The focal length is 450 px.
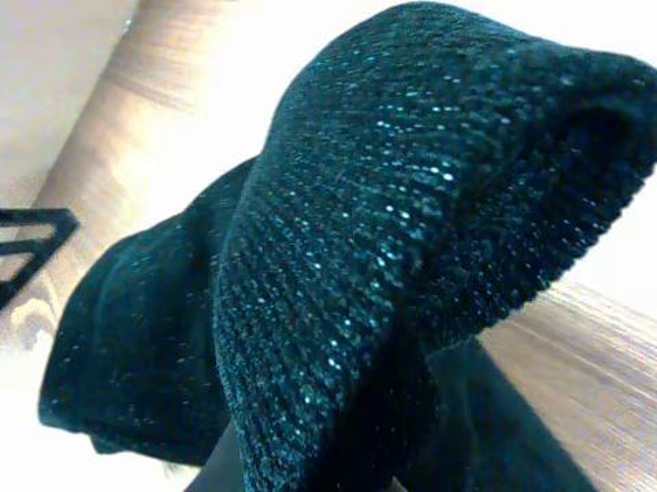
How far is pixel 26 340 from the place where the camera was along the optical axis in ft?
1.865

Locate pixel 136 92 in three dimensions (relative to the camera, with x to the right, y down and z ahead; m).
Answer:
(-0.261, -0.209, 0.584)

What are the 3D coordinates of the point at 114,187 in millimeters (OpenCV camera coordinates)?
(-274, -74, 549)

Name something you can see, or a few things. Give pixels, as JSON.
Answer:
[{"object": "knit cloth", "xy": [416, 178]}]

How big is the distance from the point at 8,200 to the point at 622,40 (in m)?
0.768

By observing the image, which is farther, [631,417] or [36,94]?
[36,94]

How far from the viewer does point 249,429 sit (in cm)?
6.3

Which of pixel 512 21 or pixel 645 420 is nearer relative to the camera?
pixel 645 420

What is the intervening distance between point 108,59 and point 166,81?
187 mm

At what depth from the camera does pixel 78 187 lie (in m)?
0.602

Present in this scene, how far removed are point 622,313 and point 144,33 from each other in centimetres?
65.8

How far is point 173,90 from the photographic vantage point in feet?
1.751

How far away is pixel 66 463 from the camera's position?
0.456 metres

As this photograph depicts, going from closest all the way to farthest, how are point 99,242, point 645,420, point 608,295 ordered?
point 645,420
point 608,295
point 99,242

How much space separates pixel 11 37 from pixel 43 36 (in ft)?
0.127

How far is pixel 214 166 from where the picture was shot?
0.453m

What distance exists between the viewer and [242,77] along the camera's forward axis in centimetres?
46.6

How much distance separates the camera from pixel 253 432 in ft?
0.208
